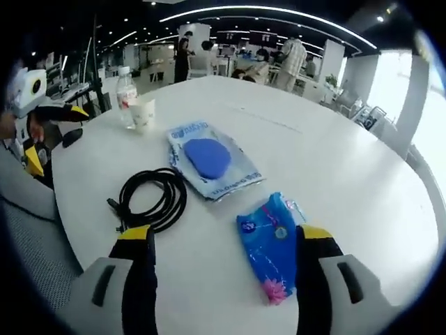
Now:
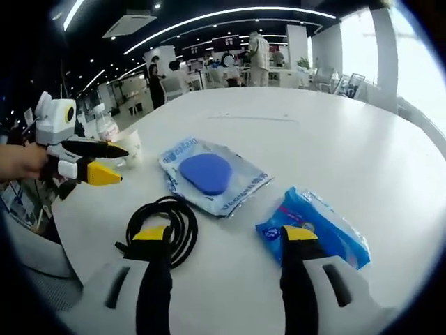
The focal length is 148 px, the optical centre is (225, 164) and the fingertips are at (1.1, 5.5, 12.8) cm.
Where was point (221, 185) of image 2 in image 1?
[217, 172]
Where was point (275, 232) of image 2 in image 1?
[252, 226]
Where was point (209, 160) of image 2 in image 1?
[213, 146]
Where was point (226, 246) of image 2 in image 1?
[206, 226]
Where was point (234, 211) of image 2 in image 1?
[222, 197]
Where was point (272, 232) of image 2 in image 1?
[249, 226]
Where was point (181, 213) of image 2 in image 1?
[175, 186]
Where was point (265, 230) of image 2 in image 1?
[243, 222]
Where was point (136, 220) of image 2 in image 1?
[132, 183]
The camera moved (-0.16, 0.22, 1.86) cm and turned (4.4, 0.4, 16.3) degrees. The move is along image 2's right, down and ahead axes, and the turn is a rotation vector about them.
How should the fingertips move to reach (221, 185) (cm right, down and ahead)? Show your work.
In image 1: (217, 172)
Lens distortion: small
Without the rotation = (217, 172) rotated by (-4.4, -0.4, -16.3) degrees = (220, 185)
Parallax in x = 220 - 221 = -1 px, too small to triangulate
Depth by eye ~ 22.1 cm
Right of the camera = (x - centre x) * depth / focal length = (221 - 225) * 22.1 / 148 = -0.6 cm
Down from the camera = (y - centre y) * depth / focal length = (185 - 164) * 22.1 / 148 = 3.1 cm
From the fingertips = (right, down, depth) - fingertips = (-0.6, 3.1, 22.1) - (1.1, 5.5, 12.8) = (-1.7, -2.4, 9.3) cm
Between the fingers? no
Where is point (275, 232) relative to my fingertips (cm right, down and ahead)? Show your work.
In image 1: (252, 226)
Lens distortion: too large to triangulate
Depth by eye ~ 14.6 cm
Right of the camera ~ 5.6 cm
Down from the camera ~ 7.5 cm
From the fingertips = (right, down, depth) - fingertips = (5.6, 7.5, 14.6) - (1.1, 5.5, 12.8) = (4.5, 2.0, 1.8) cm
Between the fingers? no
